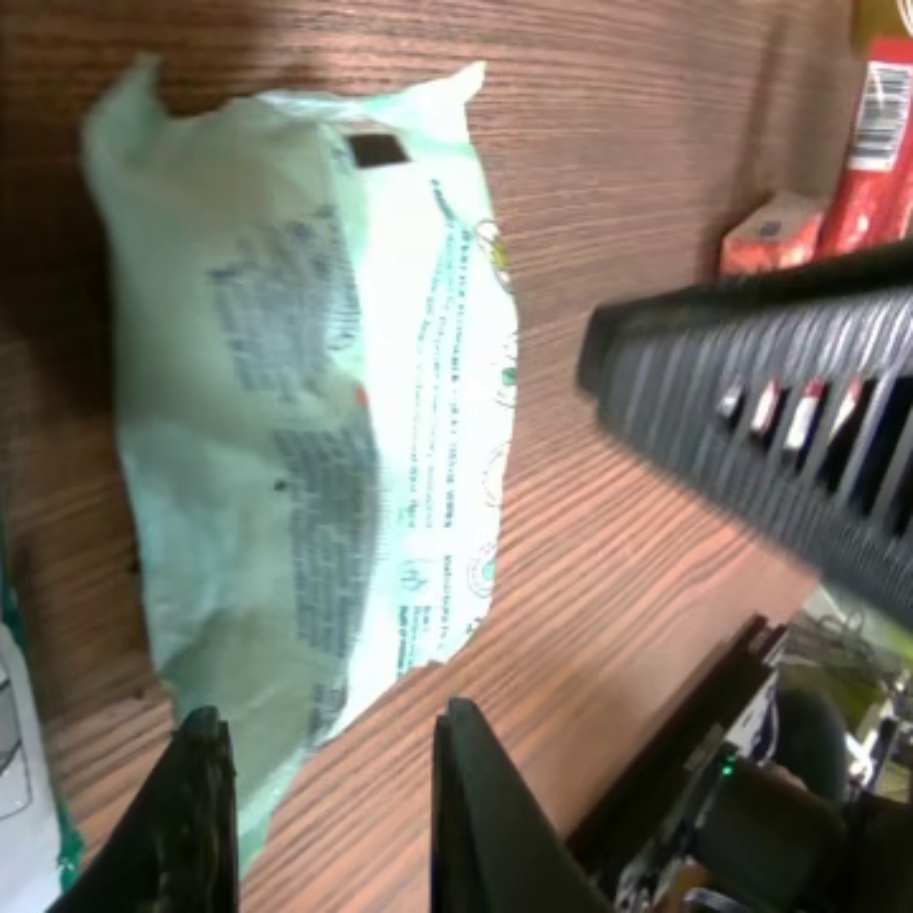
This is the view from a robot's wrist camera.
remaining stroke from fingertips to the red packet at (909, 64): 21.7 cm.
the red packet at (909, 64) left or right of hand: Right.
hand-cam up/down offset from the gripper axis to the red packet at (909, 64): Up by 7.1 cm.
